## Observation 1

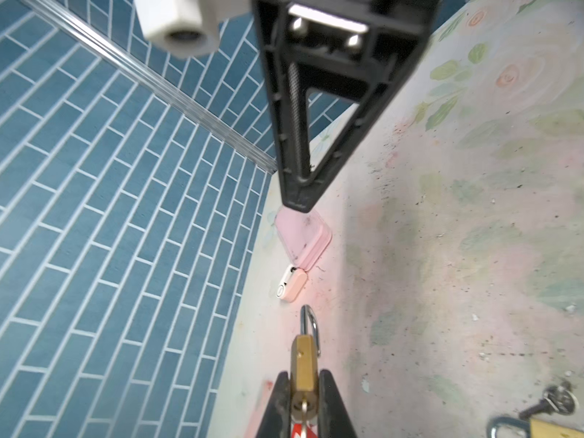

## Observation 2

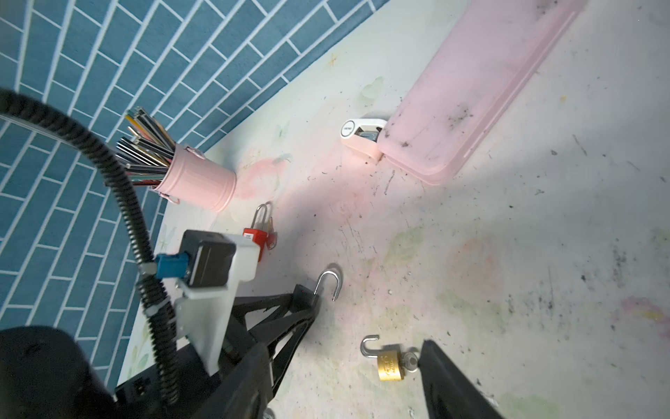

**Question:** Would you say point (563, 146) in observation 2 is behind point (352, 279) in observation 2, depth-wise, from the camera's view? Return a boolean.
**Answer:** False

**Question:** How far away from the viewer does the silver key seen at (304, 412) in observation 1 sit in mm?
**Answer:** 73 millimeters.

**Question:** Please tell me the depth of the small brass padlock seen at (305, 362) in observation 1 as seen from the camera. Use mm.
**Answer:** 83 millimeters.

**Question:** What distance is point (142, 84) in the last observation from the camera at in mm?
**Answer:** 522 millimeters.

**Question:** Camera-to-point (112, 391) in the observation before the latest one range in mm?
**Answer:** 459 millimeters.

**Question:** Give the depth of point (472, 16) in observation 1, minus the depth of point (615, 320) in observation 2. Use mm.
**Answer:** 255 millimeters.

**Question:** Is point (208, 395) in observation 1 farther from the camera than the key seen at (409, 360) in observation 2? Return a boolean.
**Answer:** True

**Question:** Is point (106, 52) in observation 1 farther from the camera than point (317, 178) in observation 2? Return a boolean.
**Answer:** True

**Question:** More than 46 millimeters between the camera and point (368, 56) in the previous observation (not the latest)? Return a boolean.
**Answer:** True

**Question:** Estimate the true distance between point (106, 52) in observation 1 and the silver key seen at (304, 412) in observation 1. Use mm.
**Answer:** 864 millimeters.

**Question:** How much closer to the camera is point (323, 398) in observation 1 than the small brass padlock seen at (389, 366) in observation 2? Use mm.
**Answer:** 130 millimeters.

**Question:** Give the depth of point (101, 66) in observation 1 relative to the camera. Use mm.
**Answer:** 659 millimeters.

